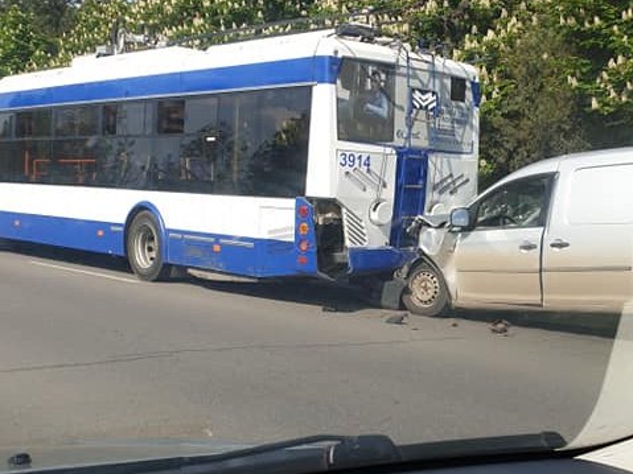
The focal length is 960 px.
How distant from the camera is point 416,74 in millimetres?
12751

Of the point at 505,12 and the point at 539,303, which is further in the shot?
the point at 505,12

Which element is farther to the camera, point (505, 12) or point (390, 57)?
point (505, 12)

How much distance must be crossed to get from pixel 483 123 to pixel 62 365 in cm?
1125

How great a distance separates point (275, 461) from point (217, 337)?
668 centimetres

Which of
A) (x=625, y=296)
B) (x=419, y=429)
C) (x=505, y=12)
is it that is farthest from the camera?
(x=505, y=12)

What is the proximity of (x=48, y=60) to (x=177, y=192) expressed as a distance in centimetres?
2549

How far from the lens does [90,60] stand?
16450mm

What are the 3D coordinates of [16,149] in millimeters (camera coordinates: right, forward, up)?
(-5434, 17677, 1581)

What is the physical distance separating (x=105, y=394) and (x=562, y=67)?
1075 cm

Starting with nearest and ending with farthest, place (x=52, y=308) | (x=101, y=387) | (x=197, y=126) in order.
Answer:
(x=101, y=387) → (x=52, y=308) → (x=197, y=126)

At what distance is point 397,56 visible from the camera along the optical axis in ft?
40.8

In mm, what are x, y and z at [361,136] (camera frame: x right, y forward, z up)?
(557, 11933, 1244)

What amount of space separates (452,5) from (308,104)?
8358 millimetres

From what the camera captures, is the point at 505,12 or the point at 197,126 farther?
the point at 505,12

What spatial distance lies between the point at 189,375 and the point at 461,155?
679cm

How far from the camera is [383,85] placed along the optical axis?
1227 centimetres

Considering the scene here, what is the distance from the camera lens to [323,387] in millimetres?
7397

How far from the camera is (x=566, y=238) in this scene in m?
9.75

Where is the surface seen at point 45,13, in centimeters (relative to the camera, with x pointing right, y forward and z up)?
(-1863, 6704, 1537)

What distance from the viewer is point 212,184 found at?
516 inches

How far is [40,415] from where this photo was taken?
253 inches

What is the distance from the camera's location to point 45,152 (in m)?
16.9
